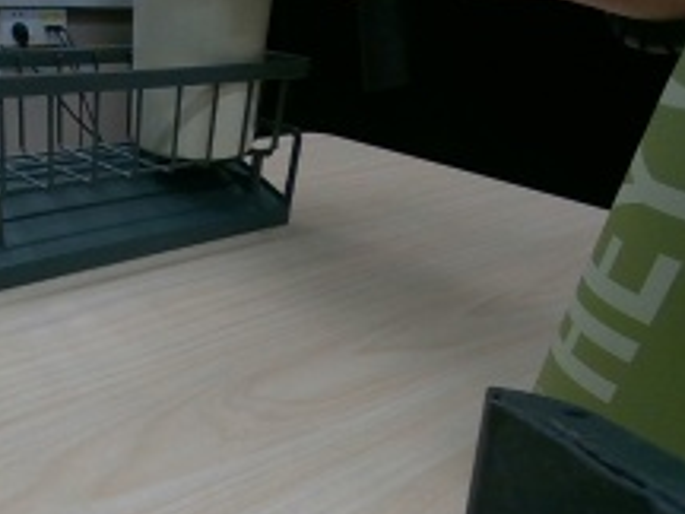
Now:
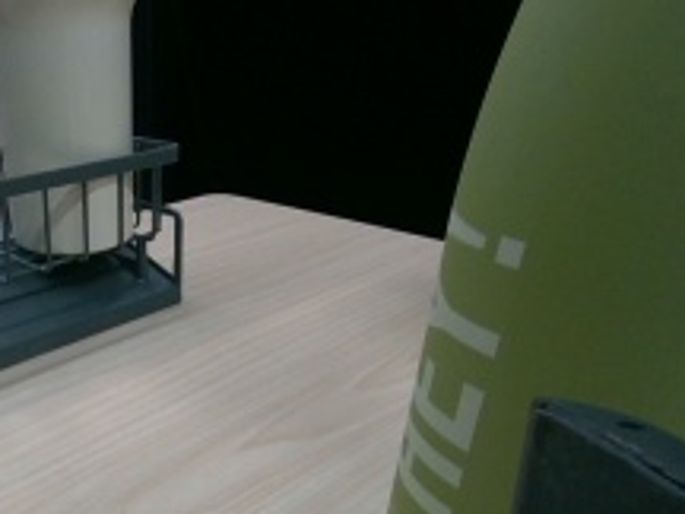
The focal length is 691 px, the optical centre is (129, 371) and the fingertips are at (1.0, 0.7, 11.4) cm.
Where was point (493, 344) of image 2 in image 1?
out of view
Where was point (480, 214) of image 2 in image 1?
out of view
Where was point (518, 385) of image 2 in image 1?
out of view
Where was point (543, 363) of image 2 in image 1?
out of view
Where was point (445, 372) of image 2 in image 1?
[635, 246]
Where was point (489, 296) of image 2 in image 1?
out of view
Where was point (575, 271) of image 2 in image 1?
out of view
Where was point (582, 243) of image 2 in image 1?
out of view
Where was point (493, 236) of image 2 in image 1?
out of view
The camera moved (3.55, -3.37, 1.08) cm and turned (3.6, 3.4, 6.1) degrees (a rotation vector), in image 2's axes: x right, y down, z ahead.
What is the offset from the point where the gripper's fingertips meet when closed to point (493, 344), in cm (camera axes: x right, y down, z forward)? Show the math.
In image 1: out of view, so can't triangulate
Depth: about 15.6 cm
Right of the camera = (x - centre x) * depth / focal length = (493 - 129) * 15.6 / 691 = 8.2 cm
Down from the camera = (y - centre y) * depth / focal length = (344 - 371) * 15.6 / 691 = -0.6 cm
From the fingertips = (right, down, depth) - fingertips = (8.2, -0.6, 15.6) - (1.0, 0.7, 11.4) = (7.2, -1.3, 4.2) cm
Between the fingers? no
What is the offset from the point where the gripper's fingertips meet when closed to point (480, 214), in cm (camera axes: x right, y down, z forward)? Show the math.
In image 1: out of view, so can't triangulate
Depth: about 15.4 cm
Right of the camera = (x - centre x) * depth / focal length = (480 - 129) * 15.4 / 691 = 7.8 cm
Down from the camera = (y - centre y) * depth / focal length = (214 - 371) * 15.4 / 691 = -3.5 cm
From the fingertips = (right, down, depth) - fingertips = (7.8, -3.5, 15.4) - (1.0, 0.7, 11.4) = (6.8, -4.2, 4.0) cm
Between the fingers? no
